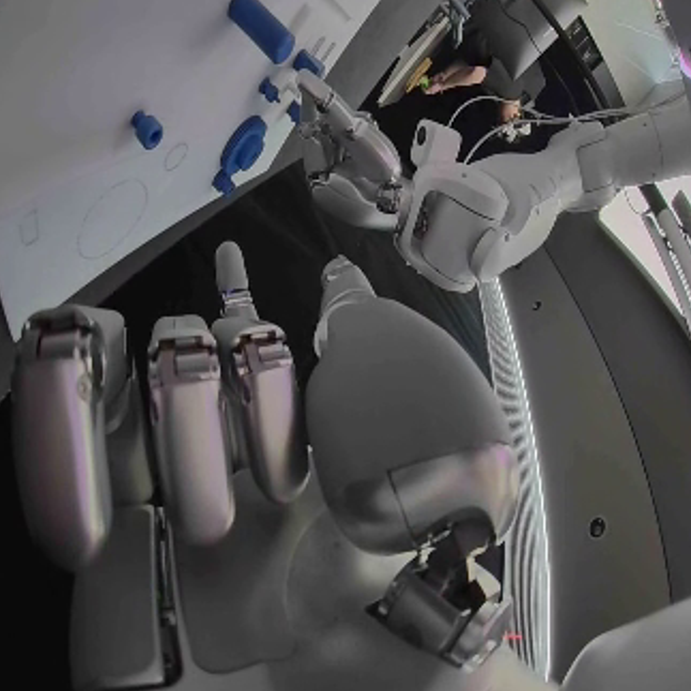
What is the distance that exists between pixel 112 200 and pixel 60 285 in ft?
0.213

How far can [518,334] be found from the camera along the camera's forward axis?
6.033ft

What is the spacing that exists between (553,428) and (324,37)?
1.709 meters

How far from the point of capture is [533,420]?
1456 millimetres

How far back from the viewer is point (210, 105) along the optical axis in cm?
15.5

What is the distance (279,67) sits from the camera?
0.206 metres

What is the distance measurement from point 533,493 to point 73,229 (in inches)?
67.12

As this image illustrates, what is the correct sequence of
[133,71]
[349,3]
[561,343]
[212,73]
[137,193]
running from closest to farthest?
1. [133,71]
2. [212,73]
3. [137,193]
4. [349,3]
5. [561,343]

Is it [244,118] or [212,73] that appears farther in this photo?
[244,118]

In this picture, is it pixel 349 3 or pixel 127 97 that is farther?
pixel 349 3

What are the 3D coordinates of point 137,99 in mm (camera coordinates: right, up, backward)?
(-98, 91, -91)

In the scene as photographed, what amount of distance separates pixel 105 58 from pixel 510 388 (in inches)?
77.79

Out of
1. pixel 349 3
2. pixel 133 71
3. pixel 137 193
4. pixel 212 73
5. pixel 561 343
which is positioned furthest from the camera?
pixel 561 343

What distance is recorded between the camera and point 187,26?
8.4 centimetres

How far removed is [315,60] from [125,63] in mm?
195

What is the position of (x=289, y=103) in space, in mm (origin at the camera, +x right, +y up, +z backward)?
(-64, 235, -294)

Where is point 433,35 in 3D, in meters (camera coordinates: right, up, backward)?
(0.562, 1.403, -1.230)

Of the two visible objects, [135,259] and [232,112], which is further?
[135,259]

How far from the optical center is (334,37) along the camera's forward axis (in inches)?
9.22

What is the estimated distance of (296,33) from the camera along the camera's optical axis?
175mm

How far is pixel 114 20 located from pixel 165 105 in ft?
0.213

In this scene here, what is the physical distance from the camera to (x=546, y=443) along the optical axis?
4.363 feet

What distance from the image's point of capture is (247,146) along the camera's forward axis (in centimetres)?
25.0
